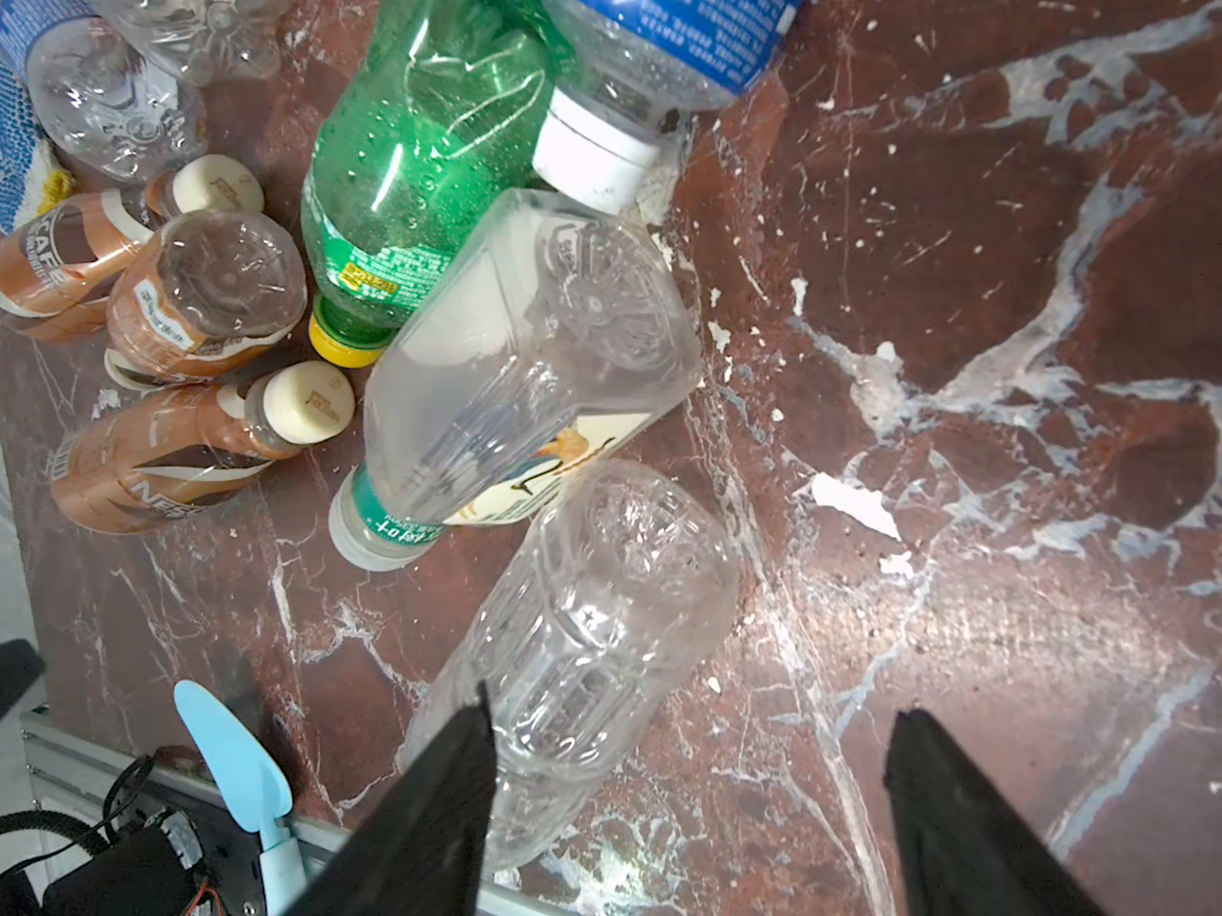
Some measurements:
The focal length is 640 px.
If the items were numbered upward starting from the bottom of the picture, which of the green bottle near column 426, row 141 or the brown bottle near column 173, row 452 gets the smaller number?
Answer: the brown bottle
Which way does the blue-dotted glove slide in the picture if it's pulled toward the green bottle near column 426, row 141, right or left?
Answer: right
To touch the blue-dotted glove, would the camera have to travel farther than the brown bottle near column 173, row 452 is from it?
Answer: yes
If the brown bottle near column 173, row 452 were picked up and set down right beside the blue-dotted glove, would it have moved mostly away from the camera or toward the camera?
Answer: away from the camera
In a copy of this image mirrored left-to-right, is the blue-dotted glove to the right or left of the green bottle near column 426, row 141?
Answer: right
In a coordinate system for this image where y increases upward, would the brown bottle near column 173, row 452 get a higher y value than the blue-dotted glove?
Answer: no
